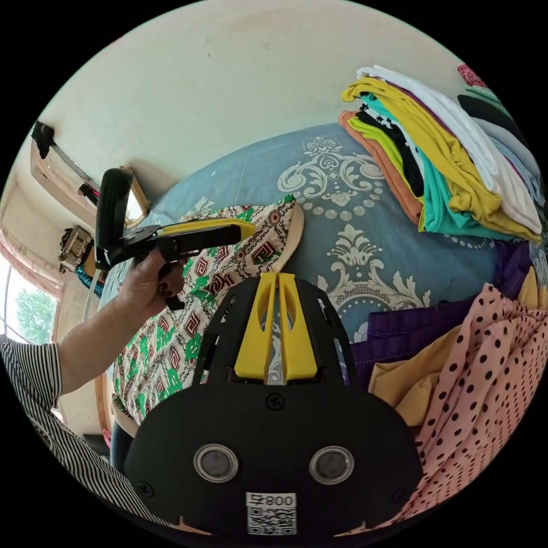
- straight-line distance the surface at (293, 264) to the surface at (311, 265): 2.3 cm.
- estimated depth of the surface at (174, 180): 56.7 cm.
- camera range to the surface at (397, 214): 16.4 cm.
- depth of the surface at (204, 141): 41.4 cm.
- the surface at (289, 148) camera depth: 32.0 cm.
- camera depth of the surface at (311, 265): 18.7 cm.
